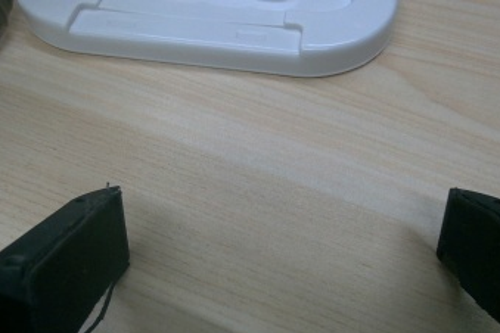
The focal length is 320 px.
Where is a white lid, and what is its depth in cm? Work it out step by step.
Position in the image: (236, 28)
Opposite edges: (42, 39), (390, 39)
Size in pixels = 390 − 42 = 348 px
Physical size ≈ 14.7 cm
Depth = focal length × physical size / size in pixels = 320 × 14.7 / 348 = 13.5 cm
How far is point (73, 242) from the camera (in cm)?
6.2
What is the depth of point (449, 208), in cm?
7.9
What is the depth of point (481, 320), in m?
0.089
